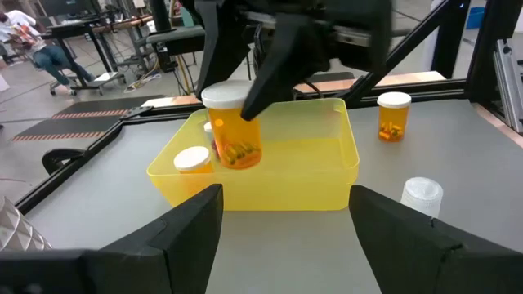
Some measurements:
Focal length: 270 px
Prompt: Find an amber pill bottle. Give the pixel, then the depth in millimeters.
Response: x=234, y=135, 203 mm

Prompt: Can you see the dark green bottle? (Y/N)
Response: N

